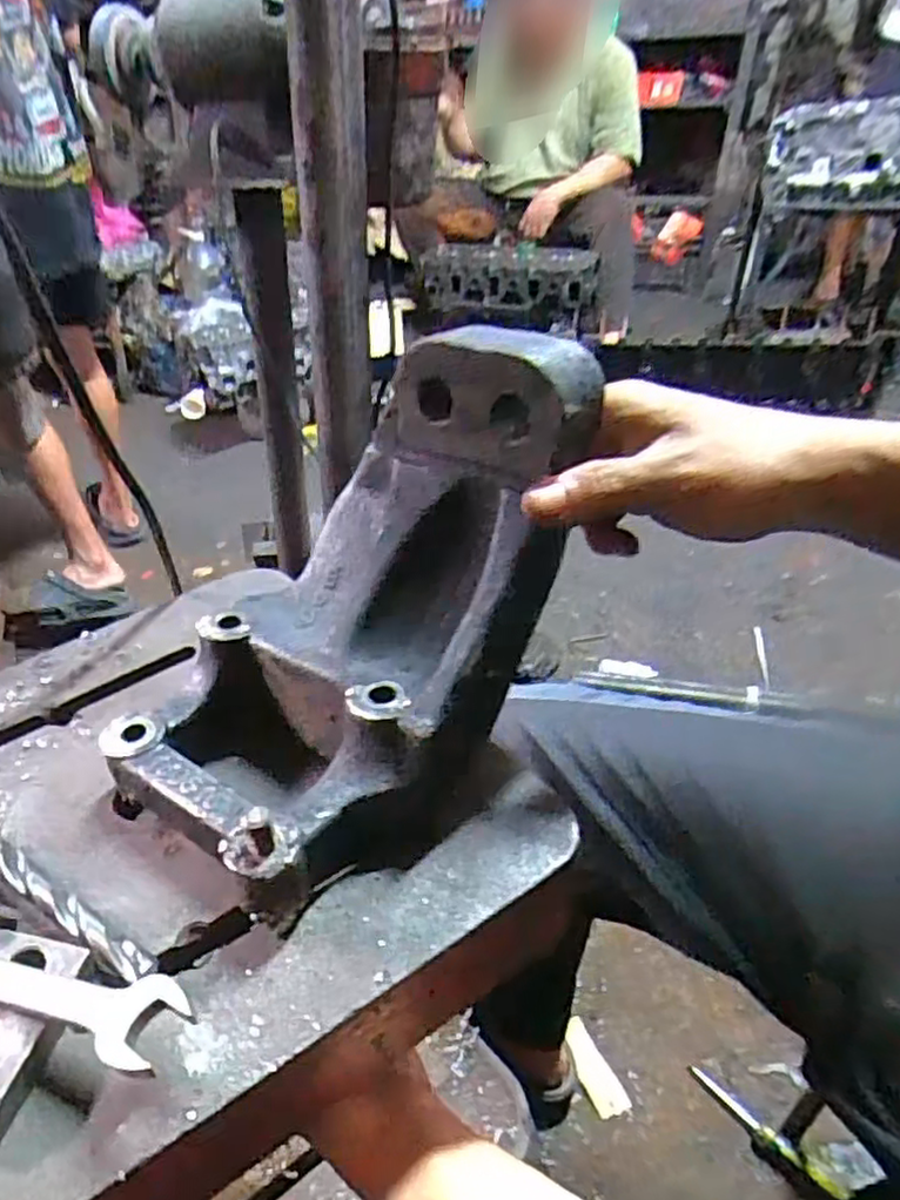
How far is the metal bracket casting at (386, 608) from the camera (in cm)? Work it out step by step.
Endpoints: (591, 354), (208, 851)
Physical span ≈ 26.7 cm
Span in pixels = √((591 − 208)² + (851 − 354)²) = 627 px
Focal length ≈ 790 px
Distance from the camera = focal length × physical span ÷ span in pixels = 790 × 26.7 ÷ 627 = 33.6 cm
